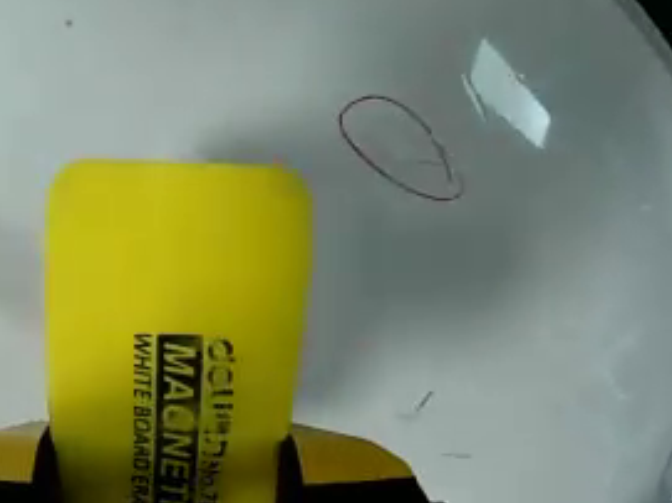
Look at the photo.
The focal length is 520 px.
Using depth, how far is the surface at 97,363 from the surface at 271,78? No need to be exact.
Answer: Approx. 0.13 metres
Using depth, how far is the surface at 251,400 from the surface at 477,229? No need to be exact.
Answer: Approx. 0.16 metres
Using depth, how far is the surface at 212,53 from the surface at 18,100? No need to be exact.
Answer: Approx. 0.07 metres
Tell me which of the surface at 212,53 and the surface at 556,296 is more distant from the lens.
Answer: The surface at 556,296
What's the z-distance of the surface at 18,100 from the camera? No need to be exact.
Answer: Approx. 0.15 metres
